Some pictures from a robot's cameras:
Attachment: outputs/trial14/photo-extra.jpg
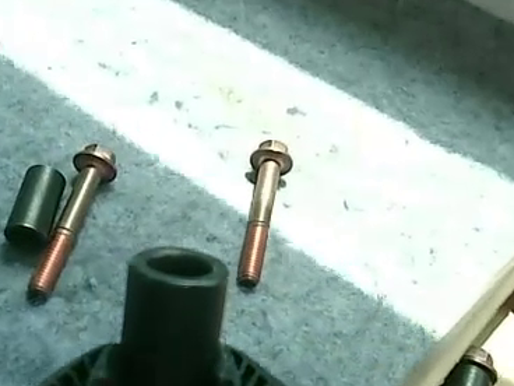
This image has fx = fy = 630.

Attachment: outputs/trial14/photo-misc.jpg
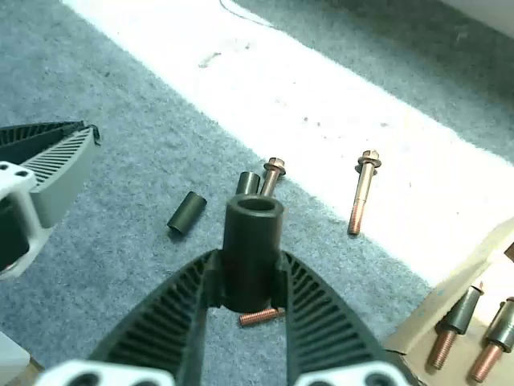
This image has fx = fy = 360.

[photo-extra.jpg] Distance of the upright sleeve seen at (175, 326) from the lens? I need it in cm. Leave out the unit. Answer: 10.7
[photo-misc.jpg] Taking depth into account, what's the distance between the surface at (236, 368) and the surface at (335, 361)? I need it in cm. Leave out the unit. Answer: 21.3
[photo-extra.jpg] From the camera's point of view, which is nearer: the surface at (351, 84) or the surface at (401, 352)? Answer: surface at (401, 352)
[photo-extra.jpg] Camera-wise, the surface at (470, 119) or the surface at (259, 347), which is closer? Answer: surface at (259, 347)
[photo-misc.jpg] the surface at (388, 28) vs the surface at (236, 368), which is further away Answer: surface at (388, 28)
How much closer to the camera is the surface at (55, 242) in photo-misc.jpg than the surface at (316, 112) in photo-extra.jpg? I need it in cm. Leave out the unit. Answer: 5.0
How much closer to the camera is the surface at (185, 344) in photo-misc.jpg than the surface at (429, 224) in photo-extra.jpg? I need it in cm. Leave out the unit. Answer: 23.6
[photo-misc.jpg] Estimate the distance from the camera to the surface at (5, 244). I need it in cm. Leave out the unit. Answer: 15.2
